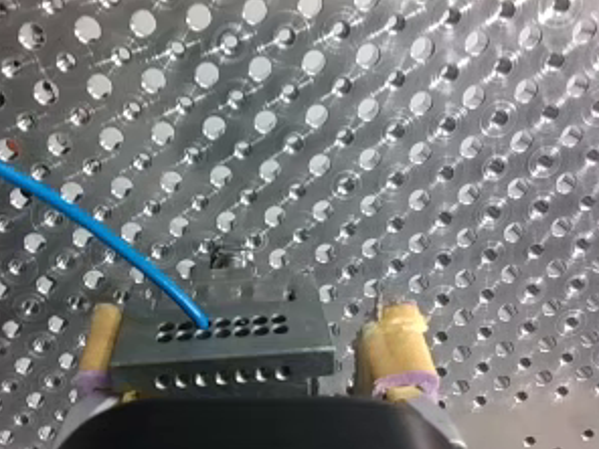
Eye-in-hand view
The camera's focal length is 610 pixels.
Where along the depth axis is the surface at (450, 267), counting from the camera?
about 26.9 centimetres
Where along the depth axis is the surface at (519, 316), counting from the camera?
about 28.3 centimetres
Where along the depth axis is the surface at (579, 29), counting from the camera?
about 23.4 centimetres
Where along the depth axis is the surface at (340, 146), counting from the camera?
about 24.1 centimetres
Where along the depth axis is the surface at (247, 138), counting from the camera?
about 23.6 centimetres
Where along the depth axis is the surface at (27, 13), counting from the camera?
about 20.8 centimetres
